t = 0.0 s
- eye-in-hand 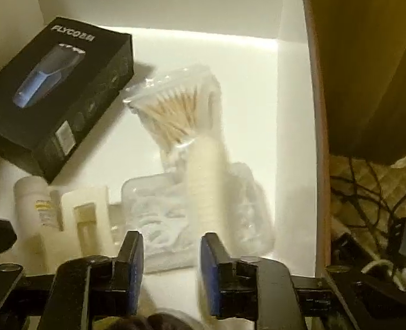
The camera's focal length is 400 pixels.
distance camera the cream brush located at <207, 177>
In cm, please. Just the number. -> 25.9
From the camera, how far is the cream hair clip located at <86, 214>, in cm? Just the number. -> 24.5
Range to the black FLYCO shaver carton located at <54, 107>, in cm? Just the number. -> 26.9
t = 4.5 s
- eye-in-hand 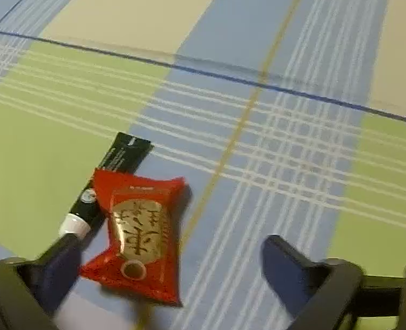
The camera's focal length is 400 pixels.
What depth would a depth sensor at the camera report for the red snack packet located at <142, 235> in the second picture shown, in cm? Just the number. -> 19.8
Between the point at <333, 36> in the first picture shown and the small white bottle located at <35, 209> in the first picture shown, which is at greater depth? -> point at <333, 36> in the first picture shown
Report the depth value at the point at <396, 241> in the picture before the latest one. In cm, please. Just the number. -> 55.0
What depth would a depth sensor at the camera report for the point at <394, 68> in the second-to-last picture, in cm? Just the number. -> 63.5
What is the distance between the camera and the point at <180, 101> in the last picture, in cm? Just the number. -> 27.7
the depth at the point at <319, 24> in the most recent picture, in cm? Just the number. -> 29.9
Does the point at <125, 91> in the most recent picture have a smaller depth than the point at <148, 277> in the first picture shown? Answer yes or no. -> No.
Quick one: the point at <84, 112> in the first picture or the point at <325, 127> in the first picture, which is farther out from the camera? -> point at <84, 112> in the first picture
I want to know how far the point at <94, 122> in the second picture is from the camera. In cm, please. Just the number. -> 27.7
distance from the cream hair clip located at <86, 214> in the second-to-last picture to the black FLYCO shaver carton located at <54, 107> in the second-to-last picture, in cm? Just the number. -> 8.2
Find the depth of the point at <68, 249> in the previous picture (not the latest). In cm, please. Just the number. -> 23.3
